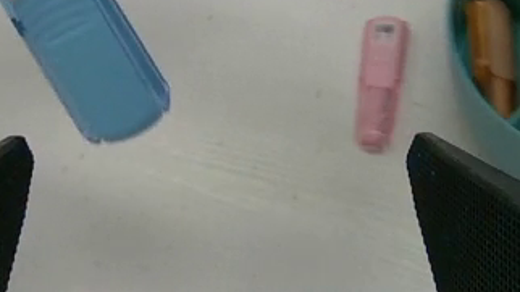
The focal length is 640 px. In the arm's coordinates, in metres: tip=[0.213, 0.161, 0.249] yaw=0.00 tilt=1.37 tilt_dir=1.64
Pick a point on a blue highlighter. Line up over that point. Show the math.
Blue highlighter: pixel (81, 41)
Going straight down, the gripper lands at: (372, 283)
Gap right in the picture: about -0.032 m
Gap up in the picture: about 0.025 m
Picture right, in the arm's axes = (cos(yaw), sin(yaw)) = (cos(0.00), sin(0.00)) = (1.000, 0.000)
Picture up, in the arm's axes = (-sin(yaw), cos(yaw)) = (0.000, 1.000)
Move = gap right * picture right + gap up * picture up = -0.032 * (1.000, 0.000) + 0.025 * (0.000, 1.000) = (-0.032, 0.025) m
Goal = tip + move = (0.213, 0.161) + (-0.032, 0.025) = (0.181, 0.186) m
Length of the move = sqrt((-0.032)^2 + 0.025^2) = 0.041 m
Lined up before the move (within 0.02 m)? 0.041 >= 0.02, so no
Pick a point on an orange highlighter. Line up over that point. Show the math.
Orange highlighter: pixel (491, 37)
Going straight down, the gripper lands at: (372, 283)
Gap right in the picture: about 0.082 m
Gap up in the picture: about 0.113 m
Picture right, in the arm's axes = (cos(yaw), sin(yaw)) = (cos(0.00), sin(0.00)) = (1.000, 0.000)
Picture up, in the arm's axes = (-sin(yaw), cos(yaw)) = (0.000, 1.000)
Move = gap right * picture right + gap up * picture up = 0.082 * (1.000, 0.000) + 0.113 * (0.000, 1.000) = (0.082, 0.113) m
Goal = tip + move = (0.213, 0.161) + (0.082, 0.113) = (0.295, 0.274) m
Length of the move = sqrt(0.082^2 + 0.113^2) = 0.140 m
Lined up before the move (within 0.02 m)? 0.140 >= 0.02, so no
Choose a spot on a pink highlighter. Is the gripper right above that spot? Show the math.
Pink highlighter: pixel (386, 33)
Going straight down, the gripper lands at: (372, 283)
Gap right in the picture: about 0.026 m
Gap up in the picture: about 0.147 m
Picture right, in the arm's axes = (cos(yaw), sin(yaw)) = (cos(0.00), sin(0.00)) = (1.000, 0.000)
Picture up, in the arm's axes = (-sin(yaw), cos(yaw)) = (0.000, 1.000)
Move = gap right * picture right + gap up * picture up = 0.026 * (1.000, 0.000) + 0.147 * (0.000, 1.000) = (0.026, 0.147) m
Goal = tip + move = (0.213, 0.161) + (0.026, 0.147) = (0.239, 0.308) m
Length of the move = sqrt(0.026^2 + 0.147^2) = 0.149 m
Lined up (within 0.02 m)? 0.149 >= 0.02, so no
